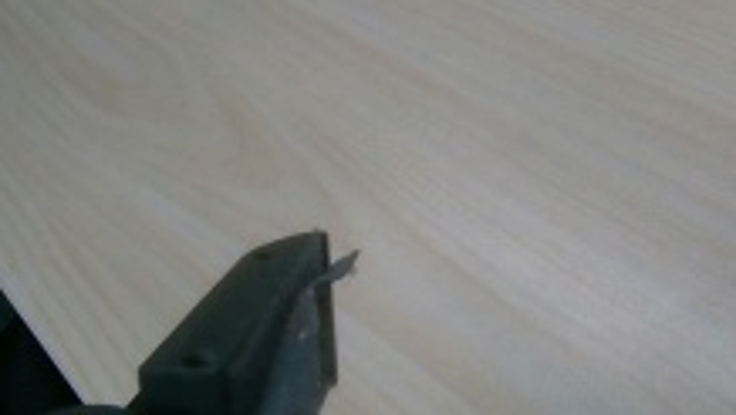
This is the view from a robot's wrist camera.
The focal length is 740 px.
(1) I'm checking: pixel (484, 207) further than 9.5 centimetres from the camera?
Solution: yes
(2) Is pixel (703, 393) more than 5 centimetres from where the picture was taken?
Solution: yes
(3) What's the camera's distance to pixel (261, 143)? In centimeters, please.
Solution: Maybe 19.6 centimetres.
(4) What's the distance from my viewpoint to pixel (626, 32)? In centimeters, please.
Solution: Depth: 17.2 centimetres.
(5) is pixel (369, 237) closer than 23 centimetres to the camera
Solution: yes
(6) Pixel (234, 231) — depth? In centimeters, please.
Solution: 18.1 centimetres from the camera.
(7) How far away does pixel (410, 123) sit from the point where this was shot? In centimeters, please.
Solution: The camera is 18.1 centimetres from pixel (410, 123).
